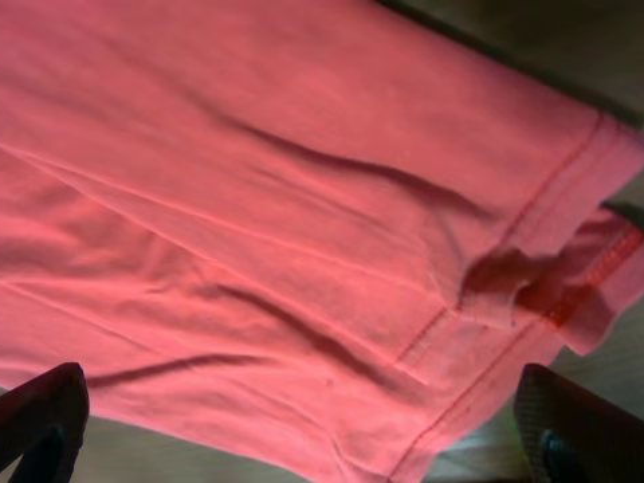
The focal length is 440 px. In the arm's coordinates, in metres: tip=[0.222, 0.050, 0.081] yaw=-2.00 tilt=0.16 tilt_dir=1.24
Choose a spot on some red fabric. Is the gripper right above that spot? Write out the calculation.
Red fabric: pixel (242, 200)
Where the gripper would land: (337, 225)
Gap right in the picture: about -0.040 m
Gap up in the picture: about 0.008 m
Picture right, in the arm's axes = (cos(yaw), sin(yaw)) = (cos(-2.00), sin(-2.00)) = (-0.416, -0.909)
Picture up, in the arm's axes = (-sin(yaw), cos(yaw)) = (0.909, -0.416)
Move = gap right * picture right + gap up * picture up = -0.040 * (-0.416, -0.909) + 0.008 * (0.909, -0.416) = (0.024, 0.033) m
Goal = tip + move = (0.222, 0.050) + (0.024, 0.033) = (0.246, 0.083) m
Distance to move = sqrt(0.024^2 + 0.033^2) = 0.041 m
Lined up (within 0.02 m)? 0.041 >= 0.02, so no
